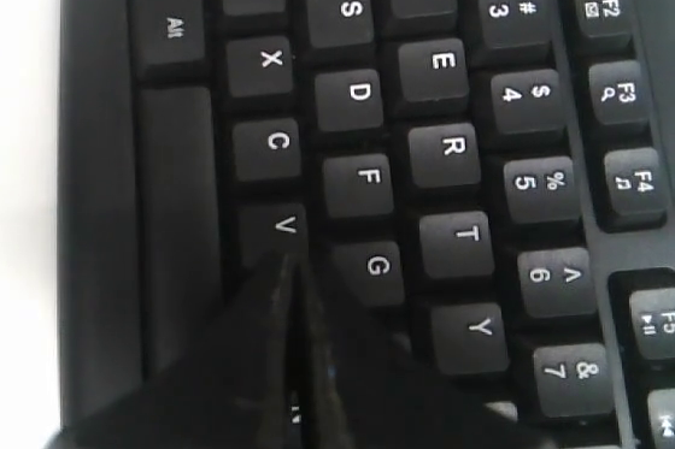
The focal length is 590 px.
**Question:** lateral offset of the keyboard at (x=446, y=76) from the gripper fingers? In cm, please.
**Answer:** 3.3 cm to the right

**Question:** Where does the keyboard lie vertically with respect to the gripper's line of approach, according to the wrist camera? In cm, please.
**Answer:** 4.5 cm up

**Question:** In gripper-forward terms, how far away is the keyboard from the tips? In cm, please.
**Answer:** 2.7 cm

